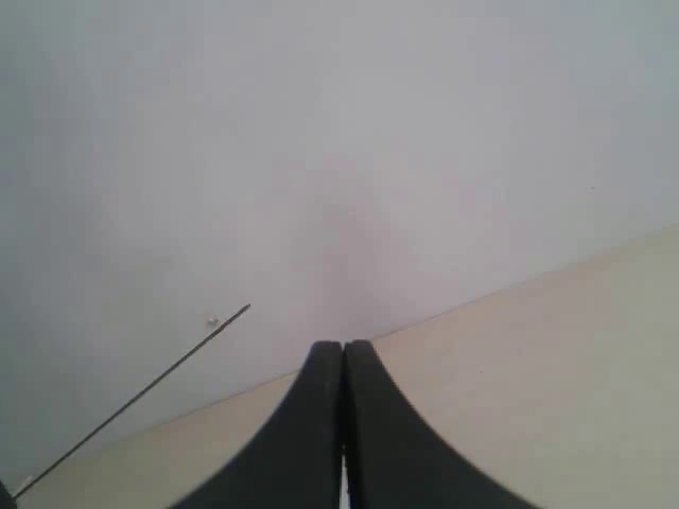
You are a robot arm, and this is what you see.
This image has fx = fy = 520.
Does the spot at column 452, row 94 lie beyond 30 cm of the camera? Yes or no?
Yes.
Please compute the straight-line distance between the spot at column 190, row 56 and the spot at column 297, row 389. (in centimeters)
59.8 cm.
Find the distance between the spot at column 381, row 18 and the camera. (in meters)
0.581 m.
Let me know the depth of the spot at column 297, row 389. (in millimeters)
92 mm.
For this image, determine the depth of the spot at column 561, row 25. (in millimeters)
570 mm.
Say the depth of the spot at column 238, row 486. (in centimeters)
6.5 cm.
